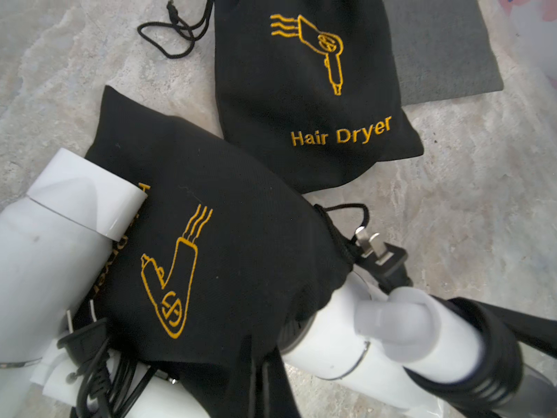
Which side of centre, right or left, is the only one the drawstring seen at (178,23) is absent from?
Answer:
Right.
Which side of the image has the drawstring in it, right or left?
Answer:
Left.
